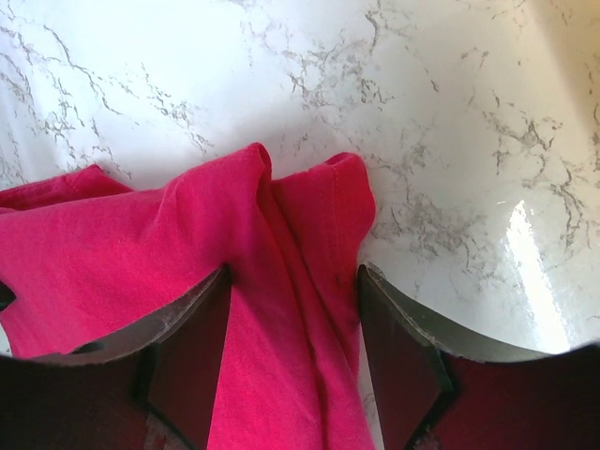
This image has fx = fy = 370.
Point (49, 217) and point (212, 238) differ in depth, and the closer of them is point (212, 238).
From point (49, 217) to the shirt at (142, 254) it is 59 mm.
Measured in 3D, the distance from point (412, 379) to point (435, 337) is 11 mm.
